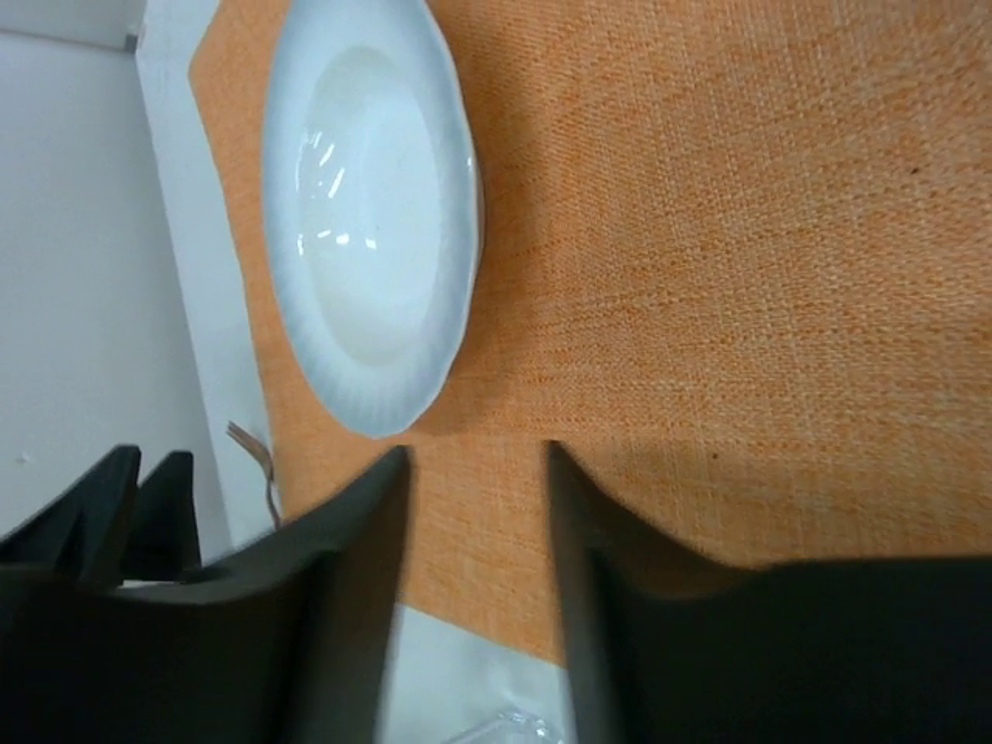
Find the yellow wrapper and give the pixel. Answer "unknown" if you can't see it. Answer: unknown
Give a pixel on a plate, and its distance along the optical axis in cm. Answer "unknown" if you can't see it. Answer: (369, 217), 28.5 centimeters
